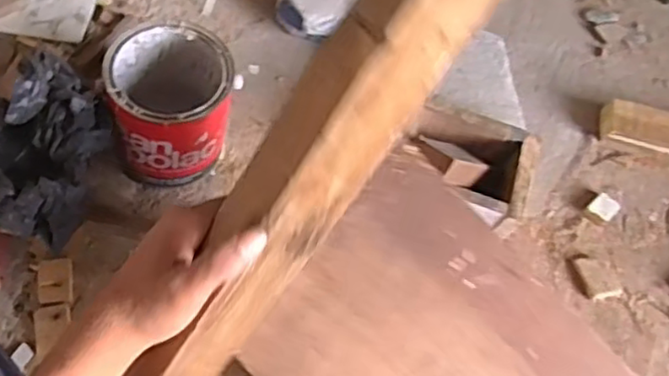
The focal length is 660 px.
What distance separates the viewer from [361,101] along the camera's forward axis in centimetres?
35.5

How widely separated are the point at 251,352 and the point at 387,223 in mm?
151

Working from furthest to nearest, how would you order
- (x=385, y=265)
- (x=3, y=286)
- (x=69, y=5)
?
(x=69, y=5) → (x=3, y=286) → (x=385, y=265)

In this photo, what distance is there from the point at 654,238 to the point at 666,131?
0.514 feet

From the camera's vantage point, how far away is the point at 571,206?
3.162ft

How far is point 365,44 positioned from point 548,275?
0.64 metres

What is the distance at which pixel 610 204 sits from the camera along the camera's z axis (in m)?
0.95

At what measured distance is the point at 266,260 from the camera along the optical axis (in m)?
0.41

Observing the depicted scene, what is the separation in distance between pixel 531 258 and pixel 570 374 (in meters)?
0.35

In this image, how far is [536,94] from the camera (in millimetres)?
1046

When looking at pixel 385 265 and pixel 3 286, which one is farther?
pixel 3 286

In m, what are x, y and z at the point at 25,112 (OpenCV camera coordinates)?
(-0.331, -0.080, 0.657)

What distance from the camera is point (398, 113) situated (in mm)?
381

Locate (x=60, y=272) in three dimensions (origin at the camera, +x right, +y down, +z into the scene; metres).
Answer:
(-0.337, 0.105, 0.767)

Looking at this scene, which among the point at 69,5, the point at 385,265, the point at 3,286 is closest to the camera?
the point at 385,265

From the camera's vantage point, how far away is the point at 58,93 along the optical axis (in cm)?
69.4

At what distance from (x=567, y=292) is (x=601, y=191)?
0.16m

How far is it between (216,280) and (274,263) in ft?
0.15

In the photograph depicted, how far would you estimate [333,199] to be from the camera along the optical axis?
0.40 m

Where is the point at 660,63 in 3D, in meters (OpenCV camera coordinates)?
(0.482, -0.194, 1.127)

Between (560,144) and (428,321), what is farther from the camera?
(560,144)

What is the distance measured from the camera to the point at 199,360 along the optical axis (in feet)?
1.46
